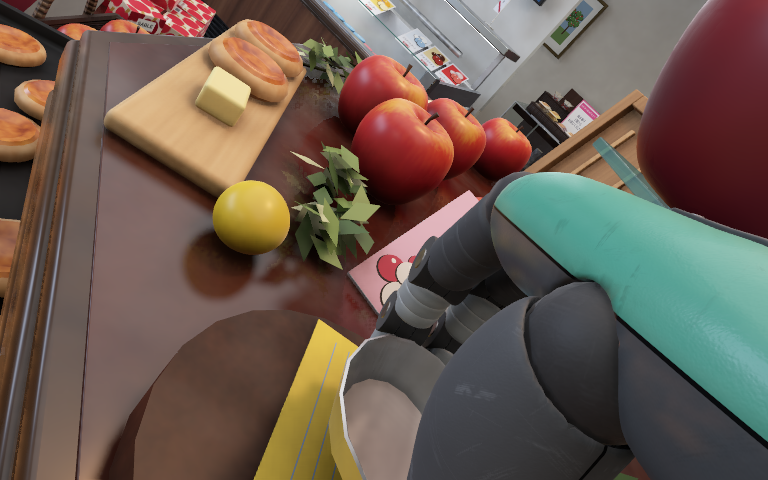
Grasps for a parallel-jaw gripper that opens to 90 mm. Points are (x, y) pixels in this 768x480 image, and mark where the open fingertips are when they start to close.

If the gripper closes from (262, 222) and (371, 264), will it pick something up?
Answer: No

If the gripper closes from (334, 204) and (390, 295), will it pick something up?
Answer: No

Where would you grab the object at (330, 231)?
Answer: [[316, 214], [355, 282]]

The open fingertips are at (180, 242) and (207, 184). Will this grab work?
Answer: No

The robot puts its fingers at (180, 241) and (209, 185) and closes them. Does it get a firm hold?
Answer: No

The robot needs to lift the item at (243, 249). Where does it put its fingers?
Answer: [[176, 184], [300, 284]]

